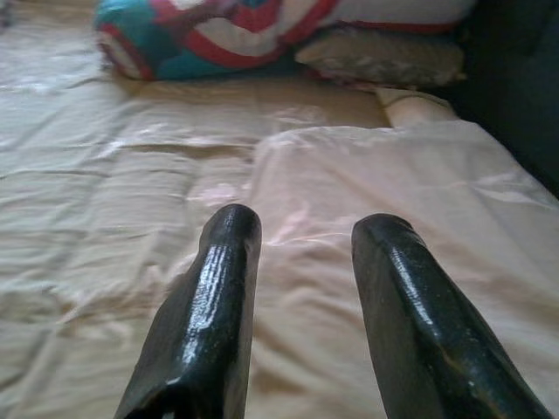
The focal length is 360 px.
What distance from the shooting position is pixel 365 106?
0.84 m

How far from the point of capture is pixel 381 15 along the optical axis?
2.542 ft

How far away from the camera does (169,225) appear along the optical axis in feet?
1.63

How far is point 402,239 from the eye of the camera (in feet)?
0.27

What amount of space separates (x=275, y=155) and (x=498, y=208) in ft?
0.95

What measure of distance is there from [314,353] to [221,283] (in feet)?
0.73

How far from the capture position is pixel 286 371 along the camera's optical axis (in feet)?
0.85

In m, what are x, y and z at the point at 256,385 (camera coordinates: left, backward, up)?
(0.022, -0.274, -0.139)

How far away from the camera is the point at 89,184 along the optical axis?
54.5 centimetres

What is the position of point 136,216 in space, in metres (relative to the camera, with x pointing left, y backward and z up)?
(0.214, -0.505, -0.010)

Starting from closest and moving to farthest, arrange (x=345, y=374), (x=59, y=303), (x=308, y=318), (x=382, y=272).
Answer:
(x=382, y=272), (x=345, y=374), (x=308, y=318), (x=59, y=303)

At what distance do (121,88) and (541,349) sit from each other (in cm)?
86.9

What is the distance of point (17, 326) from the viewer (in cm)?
36.1

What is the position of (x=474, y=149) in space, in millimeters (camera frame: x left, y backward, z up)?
(-266, -484, 84)

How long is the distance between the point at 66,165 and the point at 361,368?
55.7cm

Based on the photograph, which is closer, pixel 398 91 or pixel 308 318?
pixel 308 318

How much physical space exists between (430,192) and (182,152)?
0.43 meters

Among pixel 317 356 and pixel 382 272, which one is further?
pixel 317 356

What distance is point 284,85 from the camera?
875 mm

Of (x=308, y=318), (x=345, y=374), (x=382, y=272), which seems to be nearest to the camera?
(x=382, y=272)

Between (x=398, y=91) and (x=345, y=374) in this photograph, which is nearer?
(x=345, y=374)

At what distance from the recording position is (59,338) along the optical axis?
35.7 cm

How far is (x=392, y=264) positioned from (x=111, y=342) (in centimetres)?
37.3
